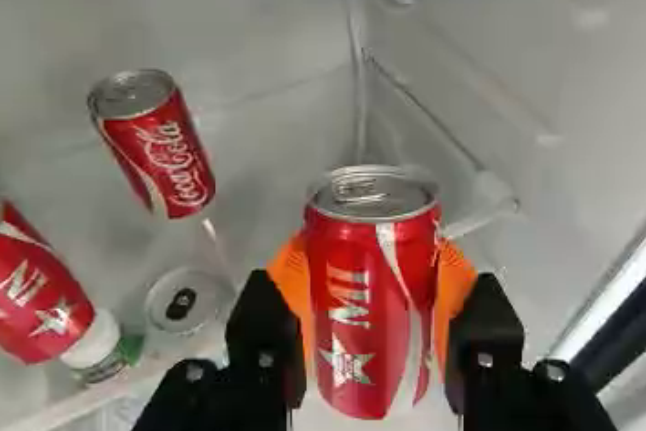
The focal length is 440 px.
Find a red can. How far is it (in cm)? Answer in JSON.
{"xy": [371, 214], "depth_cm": 13.2}
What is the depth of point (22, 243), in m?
0.228
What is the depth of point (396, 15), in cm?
40.7
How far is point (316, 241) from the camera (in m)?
0.134
